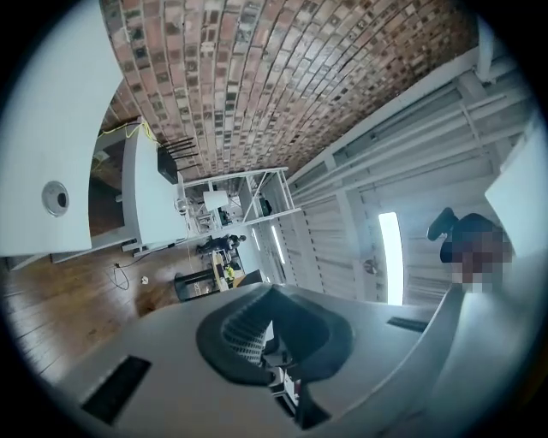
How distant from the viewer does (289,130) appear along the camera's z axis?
110.2cm

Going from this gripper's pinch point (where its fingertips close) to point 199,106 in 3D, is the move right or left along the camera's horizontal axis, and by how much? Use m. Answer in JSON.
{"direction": "left", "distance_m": 0.439}

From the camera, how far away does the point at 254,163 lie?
1.628 m

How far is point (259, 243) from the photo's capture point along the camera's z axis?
560.3cm

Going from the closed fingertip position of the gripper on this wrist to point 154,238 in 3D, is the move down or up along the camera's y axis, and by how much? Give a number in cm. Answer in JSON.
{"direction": "down", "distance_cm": 5.8}

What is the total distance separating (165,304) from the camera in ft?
4.697

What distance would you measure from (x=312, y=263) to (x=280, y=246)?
144.7 centimetres

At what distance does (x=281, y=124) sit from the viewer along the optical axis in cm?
98.6

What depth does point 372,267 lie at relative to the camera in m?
1.478

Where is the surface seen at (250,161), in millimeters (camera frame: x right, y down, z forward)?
(-268, -679, 1518)

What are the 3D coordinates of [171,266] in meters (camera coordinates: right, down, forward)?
(-1.983, 0.997, 2.093)

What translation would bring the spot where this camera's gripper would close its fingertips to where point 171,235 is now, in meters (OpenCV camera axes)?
(-0.674, 0.077, 0.621)

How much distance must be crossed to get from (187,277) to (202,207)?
1.468 m

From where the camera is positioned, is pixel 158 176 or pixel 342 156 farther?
pixel 342 156

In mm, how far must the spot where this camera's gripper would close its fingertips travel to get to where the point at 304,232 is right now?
3858

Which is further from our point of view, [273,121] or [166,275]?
[166,275]

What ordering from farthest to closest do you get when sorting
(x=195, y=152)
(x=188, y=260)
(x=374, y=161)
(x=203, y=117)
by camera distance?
1. (x=188, y=260)
2. (x=374, y=161)
3. (x=195, y=152)
4. (x=203, y=117)

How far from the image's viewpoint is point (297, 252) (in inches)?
180.28

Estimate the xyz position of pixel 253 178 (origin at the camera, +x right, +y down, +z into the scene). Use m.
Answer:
(-0.318, -0.658, 2.191)

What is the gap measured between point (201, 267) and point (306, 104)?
4.917 meters

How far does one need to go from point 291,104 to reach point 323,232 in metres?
3.040

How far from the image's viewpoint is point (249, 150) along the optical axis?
1284 mm

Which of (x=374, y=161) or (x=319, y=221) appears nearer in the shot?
(x=374, y=161)

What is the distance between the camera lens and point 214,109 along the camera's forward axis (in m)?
0.646

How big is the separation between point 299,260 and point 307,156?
3771 mm

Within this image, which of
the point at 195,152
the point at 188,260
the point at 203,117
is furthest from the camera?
the point at 188,260

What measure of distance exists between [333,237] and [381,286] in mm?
1509
